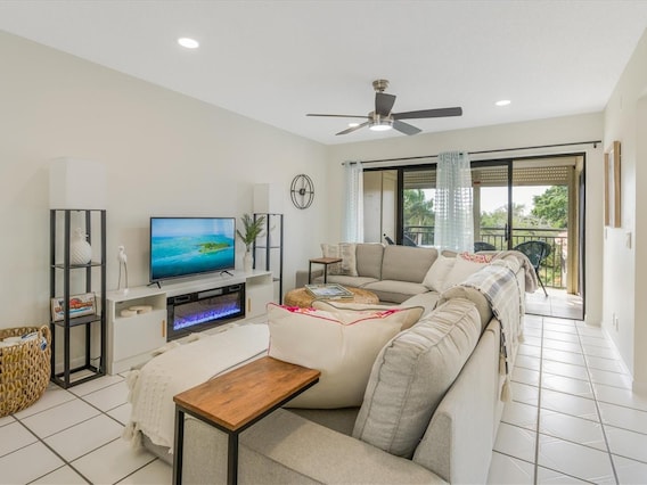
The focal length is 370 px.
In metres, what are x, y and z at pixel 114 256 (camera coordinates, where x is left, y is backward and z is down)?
(1.87, -3.36, 0.13)

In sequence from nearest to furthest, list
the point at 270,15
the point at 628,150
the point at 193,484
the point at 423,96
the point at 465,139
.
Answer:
1. the point at 193,484
2. the point at 270,15
3. the point at 628,150
4. the point at 423,96
5. the point at 465,139

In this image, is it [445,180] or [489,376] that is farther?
[445,180]

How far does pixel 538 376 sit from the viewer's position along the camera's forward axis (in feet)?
9.78

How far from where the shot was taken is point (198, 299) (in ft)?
12.3

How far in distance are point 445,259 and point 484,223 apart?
1.39m

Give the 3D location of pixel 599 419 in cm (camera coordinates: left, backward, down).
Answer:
(-174, -233, 111)

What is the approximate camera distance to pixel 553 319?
184 inches

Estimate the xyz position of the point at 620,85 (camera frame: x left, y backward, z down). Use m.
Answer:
(-2.64, -3.29, -1.39)

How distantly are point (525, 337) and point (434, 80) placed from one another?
2826mm

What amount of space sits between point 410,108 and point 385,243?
2.37 metres

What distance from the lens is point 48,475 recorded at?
1797 mm

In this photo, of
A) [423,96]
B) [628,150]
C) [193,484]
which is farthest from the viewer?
[423,96]

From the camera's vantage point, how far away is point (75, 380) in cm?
280

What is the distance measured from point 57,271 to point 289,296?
194 cm

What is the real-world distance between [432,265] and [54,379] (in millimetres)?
3828

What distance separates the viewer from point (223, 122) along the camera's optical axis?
4351 millimetres

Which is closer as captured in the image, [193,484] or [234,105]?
[193,484]

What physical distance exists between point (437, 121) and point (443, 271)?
1967 millimetres

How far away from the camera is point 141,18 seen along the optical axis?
2.44m

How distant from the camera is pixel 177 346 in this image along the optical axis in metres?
1.98

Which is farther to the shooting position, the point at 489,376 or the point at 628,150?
the point at 628,150

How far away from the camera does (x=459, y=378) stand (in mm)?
1221
